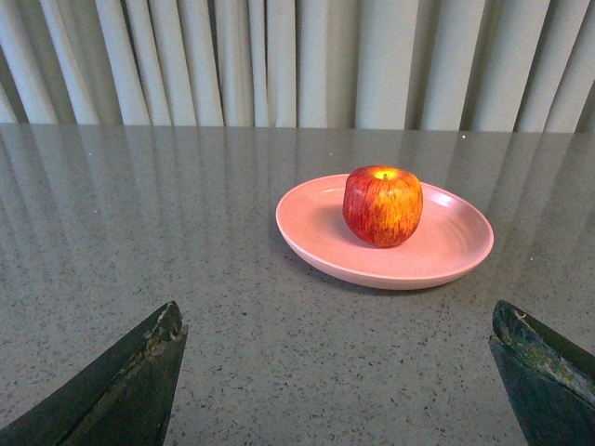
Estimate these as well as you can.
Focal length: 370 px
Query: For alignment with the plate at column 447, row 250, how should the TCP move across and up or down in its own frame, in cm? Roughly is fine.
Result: right 13; down 11
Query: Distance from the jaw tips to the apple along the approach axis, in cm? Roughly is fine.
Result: 18
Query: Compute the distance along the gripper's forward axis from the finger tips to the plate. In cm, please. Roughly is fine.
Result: 20
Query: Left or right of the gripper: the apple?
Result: right
